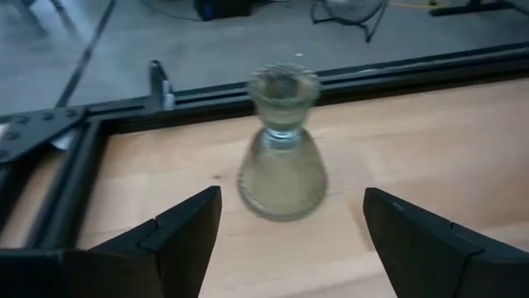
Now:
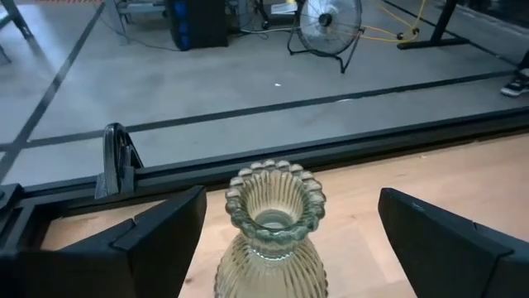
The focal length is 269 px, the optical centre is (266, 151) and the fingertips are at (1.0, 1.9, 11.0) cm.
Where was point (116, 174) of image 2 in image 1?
[160, 98]
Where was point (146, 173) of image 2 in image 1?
[183, 100]
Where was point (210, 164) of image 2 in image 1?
[235, 94]
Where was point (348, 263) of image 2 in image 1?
[348, 169]
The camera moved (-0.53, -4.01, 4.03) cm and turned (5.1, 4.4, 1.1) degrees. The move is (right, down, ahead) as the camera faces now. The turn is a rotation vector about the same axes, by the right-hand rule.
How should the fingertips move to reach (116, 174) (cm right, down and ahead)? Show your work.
Match in image 1: (160, 98)
Lens distortion: small
With the camera's turn undone = (160, 98) rotated by (-5.1, -4.4, -1.1) degrees = (136, 123)
Disparity in y = 123 - 174 = -51 px
Pixels from centre = 123 - 151 = -28 px
Depth = (focal length * move down - pixels from centre * move ahead) / disparity = (269 * (-4.01) - (-28) * 4.03) / (-51) = (-1078.69 - (-112.84)) / (-51) = -965.85 / (-51) = 18.9 cm
Right of the camera = (x - centre x) * depth / focal length = (116 - 266) * 18.9 / 269 = -10.5 cm
Down from the camera = (y - centre y) * depth / focal length = (174 - 151) * 18.9 / 269 = 1.6 cm
From the fingertips = (right, down, depth) - fingertips = (-10.5, 1.6, 18.9) - (1.0, 1.9, 11.0) = (-11.5, -0.3, 7.9) cm
Between the fingers? no
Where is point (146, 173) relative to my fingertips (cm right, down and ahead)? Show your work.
Match in image 1: (183, 100)
Lens distortion: small
With the camera's turn undone = (183, 100) rotated by (-5.1, -4.4, -1.1) degrees = (160, 125)
Disparity in y = 125 - 173 = -48 px
Pixels from centre = 125 - 151 = -26 px
Depth = (focal length * move down - pixels from centre * move ahead) / disparity = (269 * (-4.01) - (-26) * 4.03) / (-48) = (-1078.69 - (-104.78)) / (-48) = -973.91 / (-48) = 20.3 cm
Right of the camera: about -9.2 cm
Down from the camera: about 1.6 cm
From the fingertips = (right, down, depth) - fingertips = (-9.2, 1.6, 20.3) - (1.0, 1.9, 11.0) = (-10.2, -0.3, 9.3) cm
Between the fingers? no
